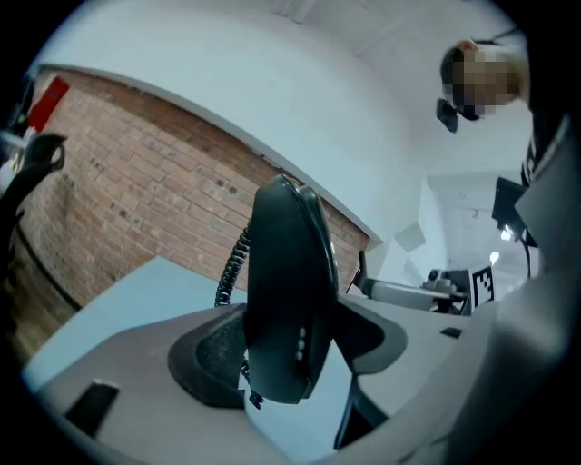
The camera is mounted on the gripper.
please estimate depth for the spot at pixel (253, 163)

25 inches.

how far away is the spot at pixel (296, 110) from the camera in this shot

22 inches.

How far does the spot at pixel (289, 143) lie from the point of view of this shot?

22 inches.

